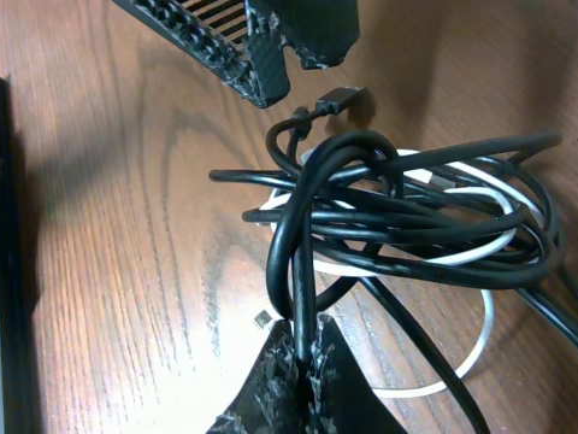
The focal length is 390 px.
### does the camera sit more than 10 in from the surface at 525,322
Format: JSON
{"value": false}

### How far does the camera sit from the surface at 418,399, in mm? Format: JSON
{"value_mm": 170}

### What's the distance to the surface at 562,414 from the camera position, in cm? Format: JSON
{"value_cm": 14.9}

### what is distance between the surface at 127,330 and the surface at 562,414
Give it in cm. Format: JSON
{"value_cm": 23.0}

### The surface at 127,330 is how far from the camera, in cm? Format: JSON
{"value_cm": 24.6}

